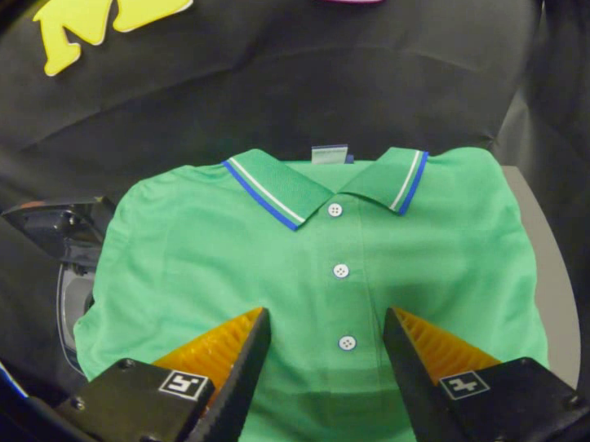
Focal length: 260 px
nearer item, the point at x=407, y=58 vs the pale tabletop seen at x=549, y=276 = pale tabletop seen at x=549, y=276
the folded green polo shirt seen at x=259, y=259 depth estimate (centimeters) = 16.5
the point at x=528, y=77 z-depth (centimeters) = 27.5
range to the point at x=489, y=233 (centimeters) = 14.5
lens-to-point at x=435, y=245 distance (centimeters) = 15.0
